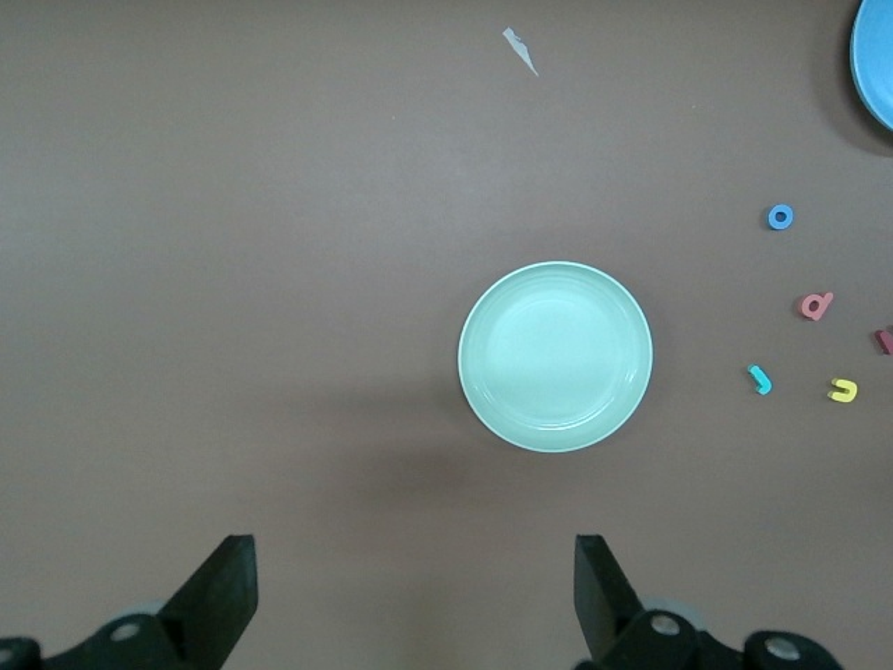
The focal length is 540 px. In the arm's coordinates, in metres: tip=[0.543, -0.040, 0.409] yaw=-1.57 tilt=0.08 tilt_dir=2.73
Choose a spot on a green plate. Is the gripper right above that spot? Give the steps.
Green plate: at (556, 338)
Spot straight below the gripper: (454, 335)
Error right in the image ≈ 0.106 m
Error up in the image ≈ -0.004 m
Image right, in the arm's axes = (cos(yaw), sin(yaw)) = (cos(-1.57), sin(-1.57)) = (0.001, -1.000)
Image up, in the arm's axes = (-sin(yaw), cos(yaw)) = (1.000, 0.001)
Move = error right · image right + error up · image up = 0.106 · (0.001, -1.000) + (-0.004) · (1.000, 0.001) = (-0.004, -0.106) m
Target = tip + move = (0.543, -0.040) + (-0.004, -0.106) = (0.539, -0.146) m
Distance to move = √((-0.004)² + (-0.106)²) = 0.106 m
Lined up (within 0.02 m)? 0.106 ≥ 0.02, so no
